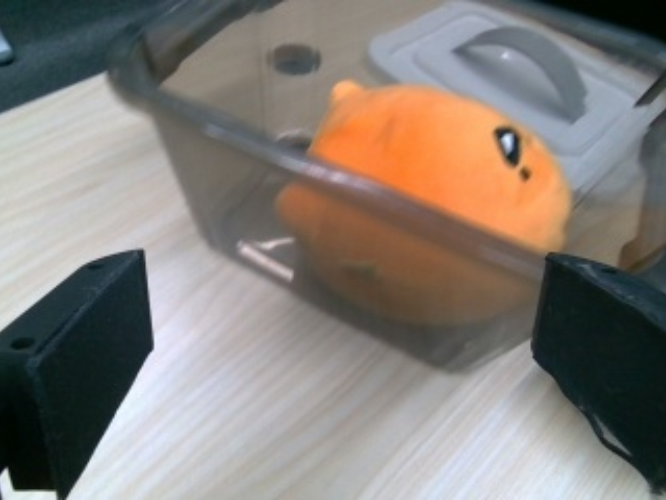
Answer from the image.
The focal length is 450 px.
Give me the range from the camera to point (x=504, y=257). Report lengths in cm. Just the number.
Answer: 15.0
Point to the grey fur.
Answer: not in frame
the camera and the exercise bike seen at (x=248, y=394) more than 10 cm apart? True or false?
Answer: no exercise bike visible
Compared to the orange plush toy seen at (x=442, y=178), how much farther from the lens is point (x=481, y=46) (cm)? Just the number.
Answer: 24.8
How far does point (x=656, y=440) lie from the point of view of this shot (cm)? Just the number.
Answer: 7.0
